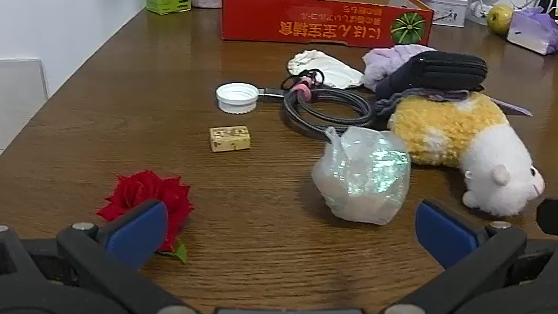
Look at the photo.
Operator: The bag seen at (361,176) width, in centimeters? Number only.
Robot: 6.0
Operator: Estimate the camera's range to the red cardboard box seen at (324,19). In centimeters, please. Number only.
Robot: 56.5
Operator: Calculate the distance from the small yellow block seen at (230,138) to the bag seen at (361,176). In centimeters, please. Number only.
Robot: 12.9
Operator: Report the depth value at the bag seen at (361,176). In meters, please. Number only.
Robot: 0.221
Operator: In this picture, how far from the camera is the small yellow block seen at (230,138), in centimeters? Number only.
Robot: 31.2
